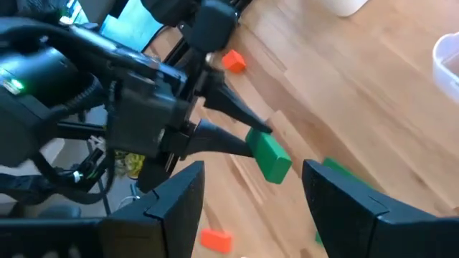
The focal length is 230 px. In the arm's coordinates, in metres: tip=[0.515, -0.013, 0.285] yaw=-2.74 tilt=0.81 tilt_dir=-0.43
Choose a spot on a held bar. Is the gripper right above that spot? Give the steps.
Held bar: pixel (270, 157)
Where the gripper would land: (354, 175)
Error right in the image ≈ -0.024 m
Error up in the image ≈ 0.011 m
Image right, in the arm's axes = (cos(yaw), sin(yaw)) = (cos(-2.74), sin(-2.74)) = (-0.920, -0.391)
Image up, in the arm's axes = (-sin(yaw), cos(yaw)) = (0.391, -0.920)
Move = error right × image right + error up × image up = -0.024 × (-0.920, -0.391) + 0.011 × (0.391, -0.920) = (0.026, -0.001) m
New position = tip + move = (0.515, -0.013) + (0.026, -0.001) = (0.541, -0.014) m
Distance to move = √(0.026² + (-0.001)²) = 0.026 m
Lined up (within 0.02 m)? 0.026 ≥ 0.02, so no
